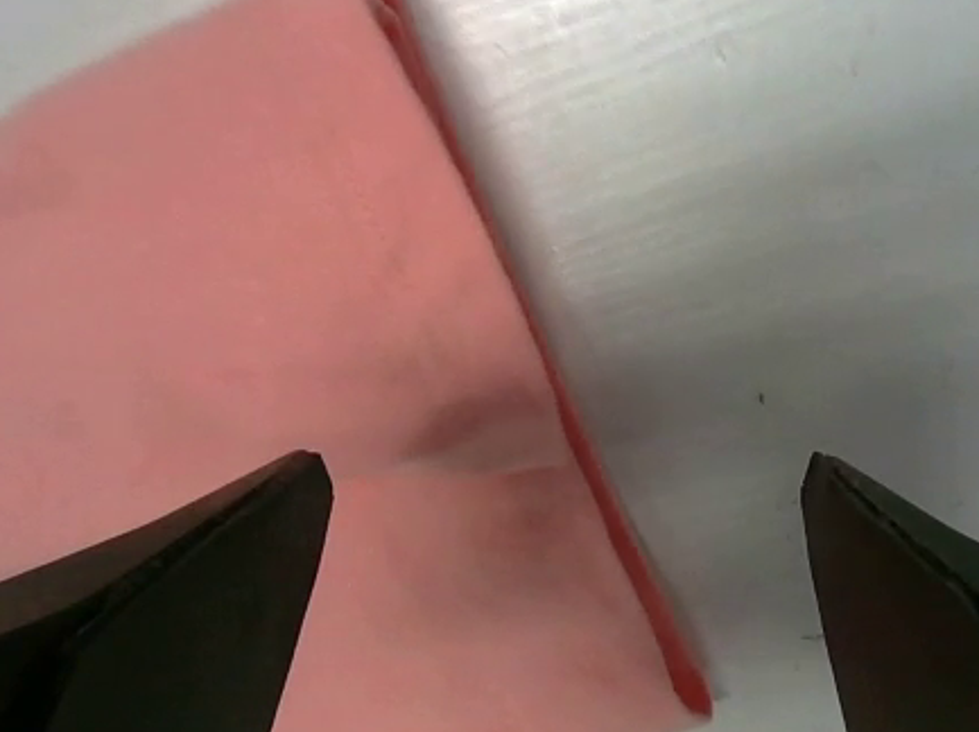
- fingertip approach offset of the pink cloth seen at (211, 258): 66 mm
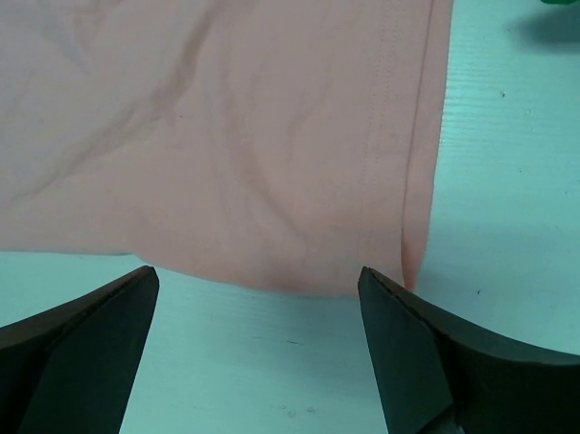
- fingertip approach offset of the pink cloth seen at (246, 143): 120 mm
